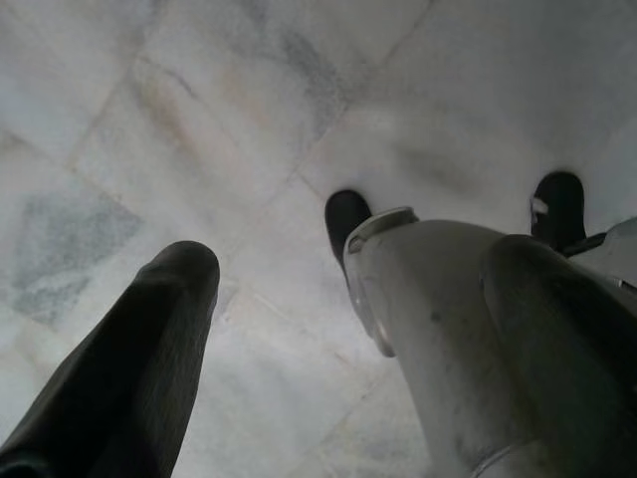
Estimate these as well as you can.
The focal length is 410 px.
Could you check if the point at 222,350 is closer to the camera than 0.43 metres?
no
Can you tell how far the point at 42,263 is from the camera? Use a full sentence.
From the viewpoint of this photo, the point at 42,263 is 0.583 metres away.
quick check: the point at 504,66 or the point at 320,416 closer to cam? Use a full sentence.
Between the point at 504,66 and the point at 320,416, the lens is nearest to the point at 504,66.
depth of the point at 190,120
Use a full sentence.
As far as I can tell, the point at 190,120 is 0.542 metres from the camera.
